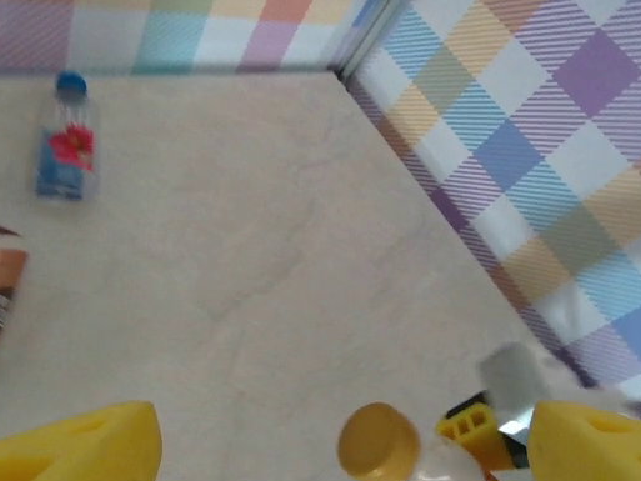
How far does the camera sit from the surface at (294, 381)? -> ~19.9 in
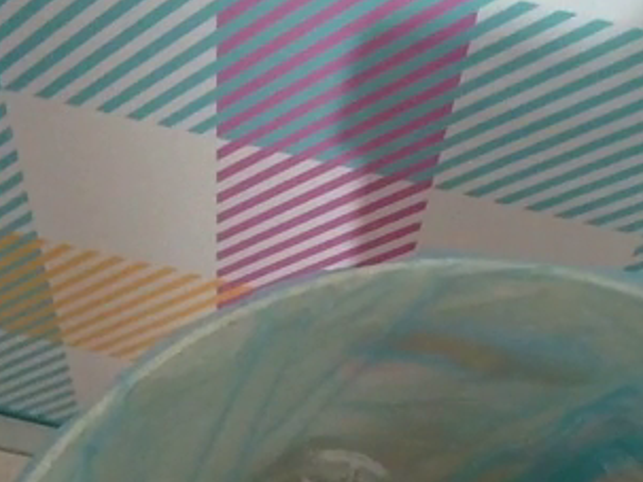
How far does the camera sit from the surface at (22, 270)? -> ~17.0 in
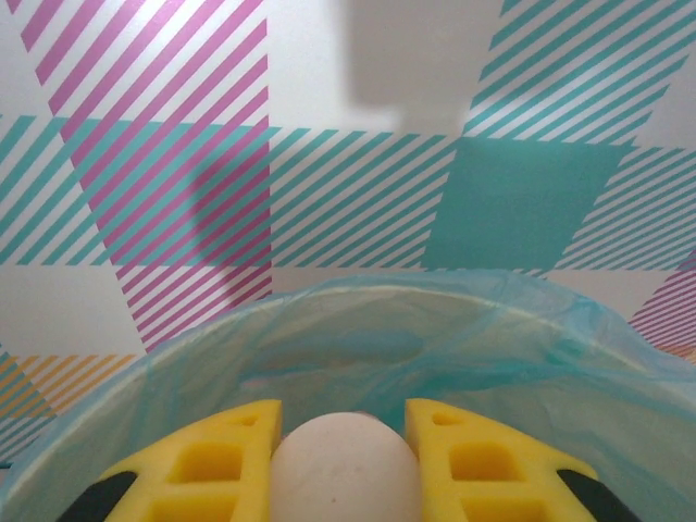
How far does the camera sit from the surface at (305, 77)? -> ~6.7 in
